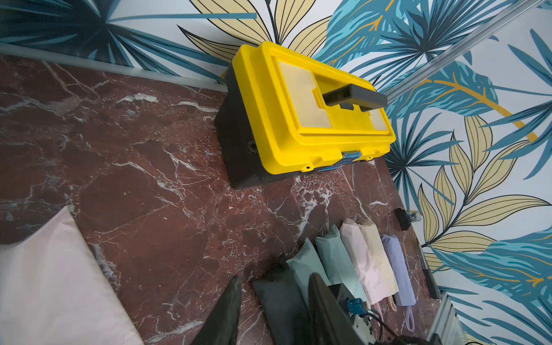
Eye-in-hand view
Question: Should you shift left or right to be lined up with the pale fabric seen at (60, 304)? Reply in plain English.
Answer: Left.

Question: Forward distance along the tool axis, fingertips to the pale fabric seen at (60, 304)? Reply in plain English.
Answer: About 5.3 centimeters.

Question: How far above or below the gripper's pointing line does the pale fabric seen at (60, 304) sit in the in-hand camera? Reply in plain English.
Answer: Jog 10.9 centimeters down.

